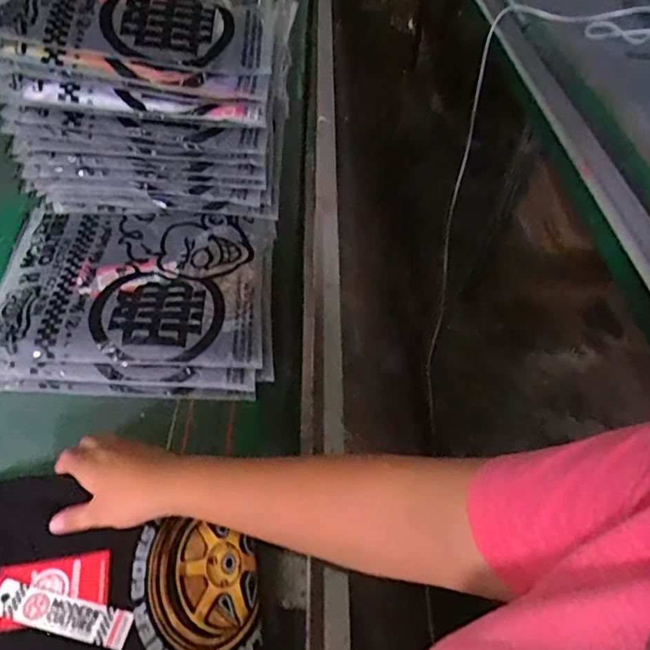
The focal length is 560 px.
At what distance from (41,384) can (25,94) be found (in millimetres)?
324

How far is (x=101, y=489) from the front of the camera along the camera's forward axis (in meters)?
0.48

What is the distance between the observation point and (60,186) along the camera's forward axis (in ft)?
2.26

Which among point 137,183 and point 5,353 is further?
point 137,183

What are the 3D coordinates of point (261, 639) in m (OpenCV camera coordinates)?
(-0.052, 0.253, 0.463)

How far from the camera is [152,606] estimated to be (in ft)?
1.53

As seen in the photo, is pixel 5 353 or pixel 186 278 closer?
pixel 5 353

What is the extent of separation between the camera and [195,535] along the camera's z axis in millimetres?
515

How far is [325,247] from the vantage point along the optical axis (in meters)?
0.83

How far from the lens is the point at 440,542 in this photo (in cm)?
39.8

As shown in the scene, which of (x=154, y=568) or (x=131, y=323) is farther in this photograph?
(x=131, y=323)

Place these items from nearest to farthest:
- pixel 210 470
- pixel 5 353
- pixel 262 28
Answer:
pixel 210 470 → pixel 5 353 → pixel 262 28

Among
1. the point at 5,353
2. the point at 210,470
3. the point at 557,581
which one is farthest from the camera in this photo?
the point at 5,353

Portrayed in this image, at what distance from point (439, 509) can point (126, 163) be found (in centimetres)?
52.9

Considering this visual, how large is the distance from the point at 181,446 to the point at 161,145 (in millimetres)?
349

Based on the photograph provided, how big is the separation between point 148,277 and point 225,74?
0.809 feet

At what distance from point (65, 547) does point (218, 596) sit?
143mm

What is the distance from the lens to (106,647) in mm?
447

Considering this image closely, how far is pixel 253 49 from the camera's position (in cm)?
59.4

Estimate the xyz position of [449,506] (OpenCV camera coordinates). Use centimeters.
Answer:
(8.5, 12.4, 39.4)

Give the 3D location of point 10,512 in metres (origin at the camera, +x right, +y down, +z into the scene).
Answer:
(-0.292, 0.173, 0.514)

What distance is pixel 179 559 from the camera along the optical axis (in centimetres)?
50.0

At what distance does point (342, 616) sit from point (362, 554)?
119 millimetres
